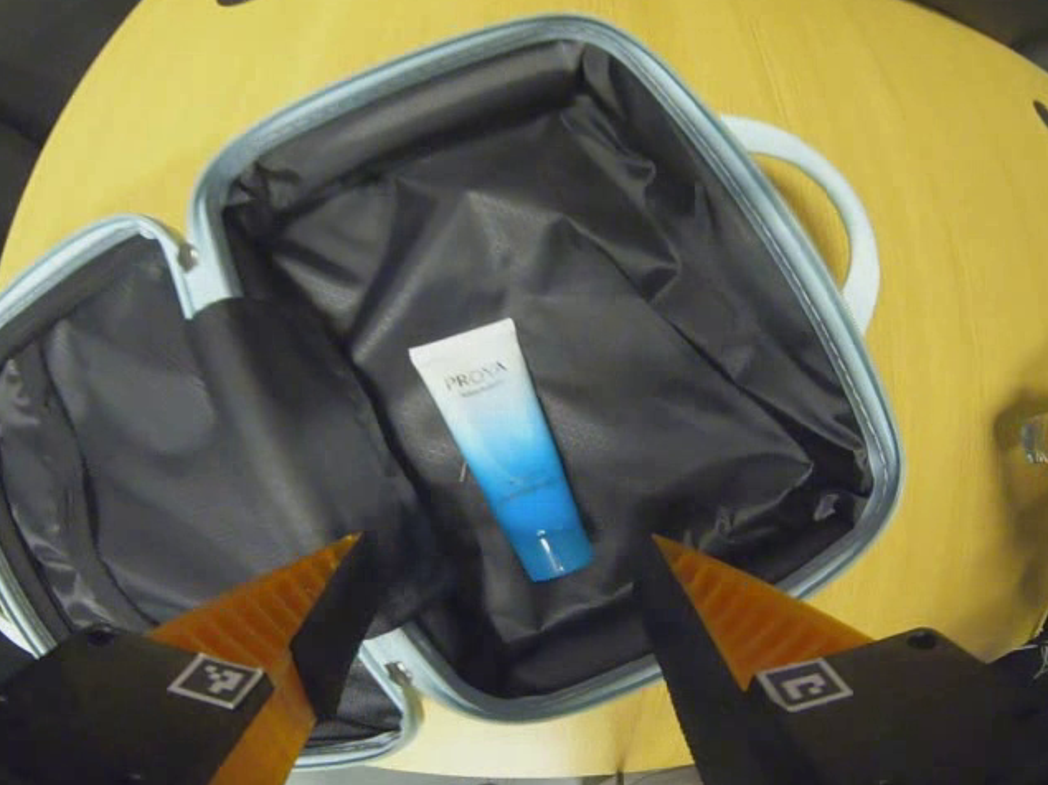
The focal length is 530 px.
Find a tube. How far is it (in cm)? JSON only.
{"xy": [502, 447], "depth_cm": 22.4}
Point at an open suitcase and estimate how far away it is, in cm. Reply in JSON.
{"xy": [855, 398], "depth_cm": 18.0}
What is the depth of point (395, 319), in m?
0.246
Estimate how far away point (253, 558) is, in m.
0.188
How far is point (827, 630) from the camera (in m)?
0.079
